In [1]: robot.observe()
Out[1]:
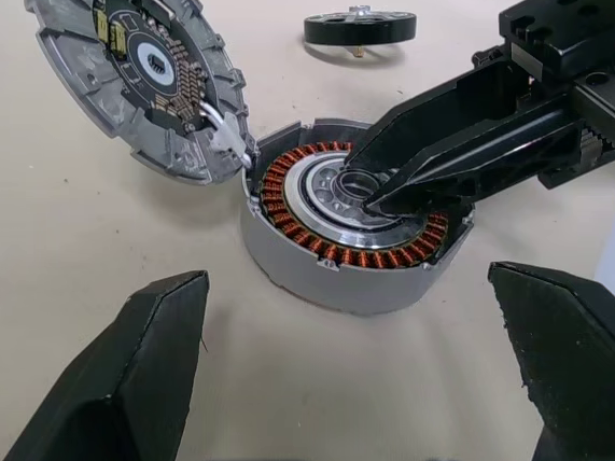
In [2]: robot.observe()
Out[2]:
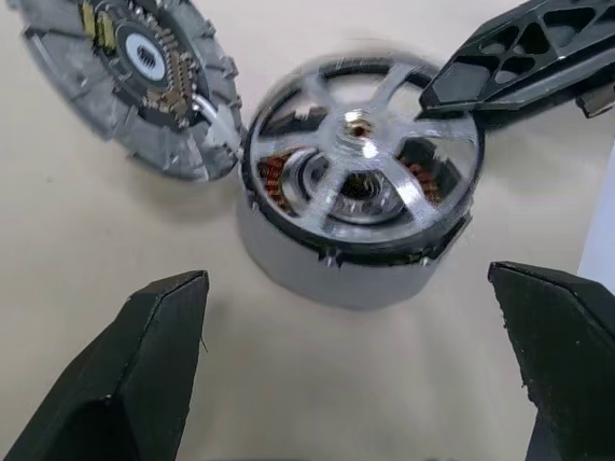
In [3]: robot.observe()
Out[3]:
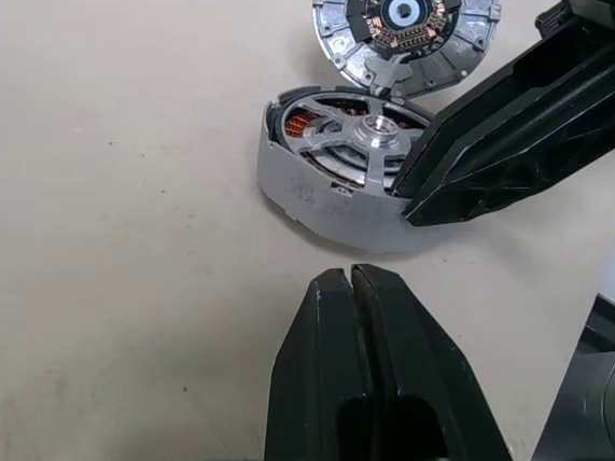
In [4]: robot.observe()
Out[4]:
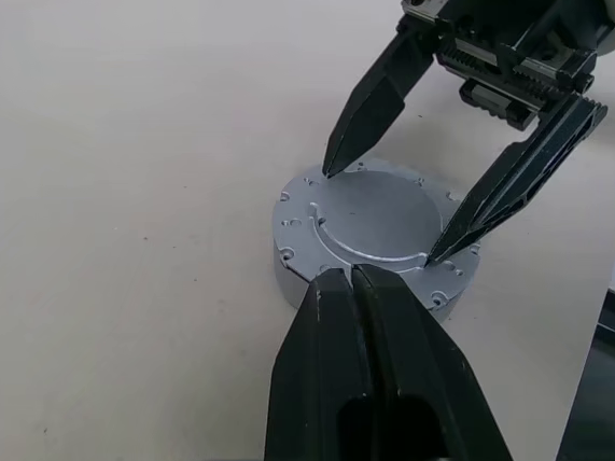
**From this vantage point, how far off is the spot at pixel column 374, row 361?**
6.6 cm.

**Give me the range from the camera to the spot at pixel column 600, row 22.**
15.7 cm.

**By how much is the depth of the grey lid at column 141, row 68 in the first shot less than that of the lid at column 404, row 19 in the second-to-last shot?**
6.5 cm.

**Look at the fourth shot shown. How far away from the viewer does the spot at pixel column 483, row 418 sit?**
6.0 cm.

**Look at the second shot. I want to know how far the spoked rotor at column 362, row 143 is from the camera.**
12.9 cm.

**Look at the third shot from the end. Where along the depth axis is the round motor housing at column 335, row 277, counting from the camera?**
12.9 cm.

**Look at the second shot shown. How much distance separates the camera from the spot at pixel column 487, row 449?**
11.9 cm.

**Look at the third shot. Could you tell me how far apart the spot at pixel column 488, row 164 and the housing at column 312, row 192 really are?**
5.6 cm.

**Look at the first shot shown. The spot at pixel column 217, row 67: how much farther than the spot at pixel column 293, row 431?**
3.9 cm.

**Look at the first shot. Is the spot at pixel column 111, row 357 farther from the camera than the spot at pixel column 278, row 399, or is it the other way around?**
The spot at pixel column 278, row 399.

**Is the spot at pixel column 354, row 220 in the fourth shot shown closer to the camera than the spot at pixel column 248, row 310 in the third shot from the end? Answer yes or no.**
No.

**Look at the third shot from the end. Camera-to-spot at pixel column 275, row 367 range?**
12.0 cm.

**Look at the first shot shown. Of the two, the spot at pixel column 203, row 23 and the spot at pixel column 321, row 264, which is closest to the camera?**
The spot at pixel column 321, row 264.

